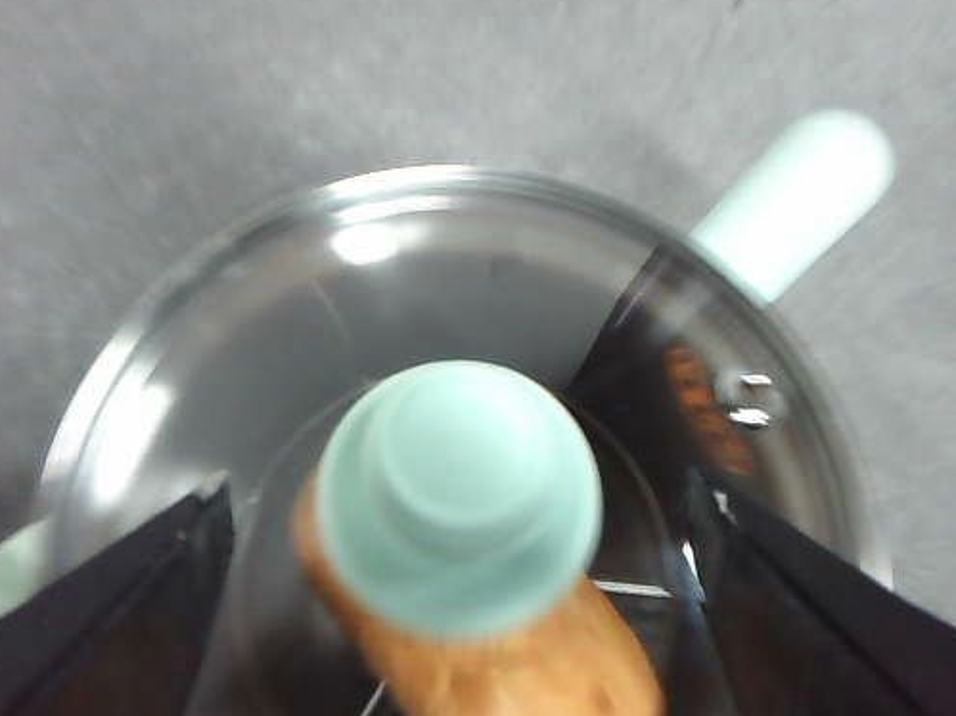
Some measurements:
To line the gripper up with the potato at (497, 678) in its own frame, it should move 0.2 inches to the right and 2.1 inches down.
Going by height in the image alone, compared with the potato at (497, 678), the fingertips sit higher.
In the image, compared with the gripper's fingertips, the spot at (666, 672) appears lower.
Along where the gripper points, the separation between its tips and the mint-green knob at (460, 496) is 0.2 inches.
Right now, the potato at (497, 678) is 2.3 inches from the gripper tips.
